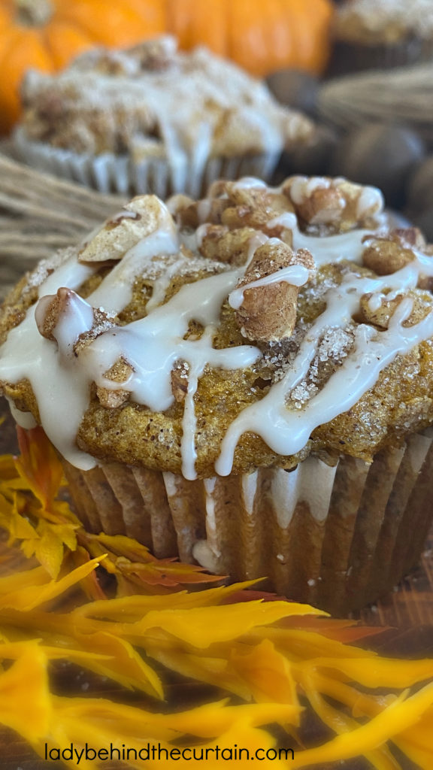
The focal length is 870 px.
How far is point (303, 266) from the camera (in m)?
0.140
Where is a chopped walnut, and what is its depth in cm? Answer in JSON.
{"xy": [272, 297], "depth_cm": 13.7}
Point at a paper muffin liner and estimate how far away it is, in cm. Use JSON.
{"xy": [143, 171], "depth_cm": 23.3}
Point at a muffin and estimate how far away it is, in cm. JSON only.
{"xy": [153, 120], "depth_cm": 23.1}
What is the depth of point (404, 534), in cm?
15.8
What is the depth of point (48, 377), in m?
0.143
